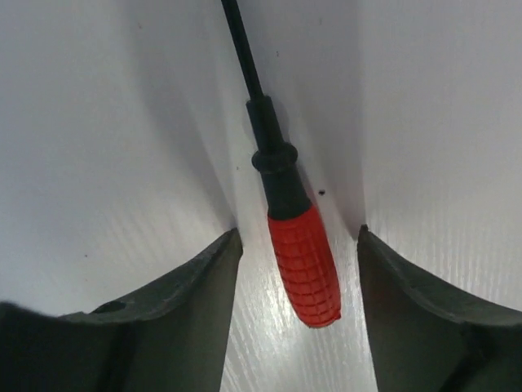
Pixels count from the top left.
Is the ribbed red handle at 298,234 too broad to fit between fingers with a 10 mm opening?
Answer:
Yes.
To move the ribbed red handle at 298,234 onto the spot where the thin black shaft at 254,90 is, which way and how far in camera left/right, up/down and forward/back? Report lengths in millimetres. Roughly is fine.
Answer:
15 mm to the left, 51 mm up, 15 mm back.
